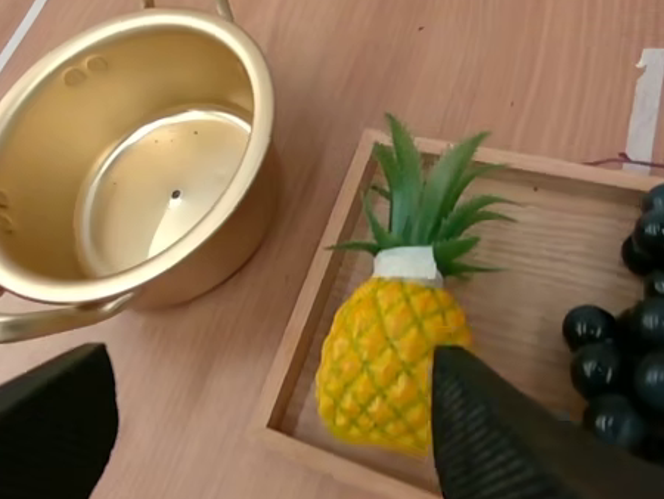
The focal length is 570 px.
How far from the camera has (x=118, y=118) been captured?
1.126 ft

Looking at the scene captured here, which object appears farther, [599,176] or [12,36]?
[12,36]

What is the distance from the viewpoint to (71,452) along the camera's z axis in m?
0.100

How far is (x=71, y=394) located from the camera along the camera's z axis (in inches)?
3.94

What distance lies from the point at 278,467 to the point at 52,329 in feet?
0.374

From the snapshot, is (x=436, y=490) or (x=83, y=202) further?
(x=83, y=202)

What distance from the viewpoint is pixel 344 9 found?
1.181 feet

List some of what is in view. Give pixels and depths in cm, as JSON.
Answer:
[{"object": "pineapple", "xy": [385, 358], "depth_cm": 20.2}, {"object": "tray", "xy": [540, 282], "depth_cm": 25.3}, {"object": "pot", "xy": [31, 170], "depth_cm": 31.2}]

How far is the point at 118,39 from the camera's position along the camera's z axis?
0.301 metres

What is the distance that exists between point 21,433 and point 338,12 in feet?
1.092

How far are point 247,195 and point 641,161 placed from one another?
18.5 centimetres

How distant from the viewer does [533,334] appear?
24.6cm

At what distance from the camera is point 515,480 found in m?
0.076

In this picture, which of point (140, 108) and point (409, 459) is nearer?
point (409, 459)

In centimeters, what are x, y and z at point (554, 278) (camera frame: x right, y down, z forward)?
(9.8, 1.3, 25.3)

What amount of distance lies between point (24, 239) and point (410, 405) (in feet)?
0.706

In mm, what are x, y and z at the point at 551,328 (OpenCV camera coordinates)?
(94, 33, 245)

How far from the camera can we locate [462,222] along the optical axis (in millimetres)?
228
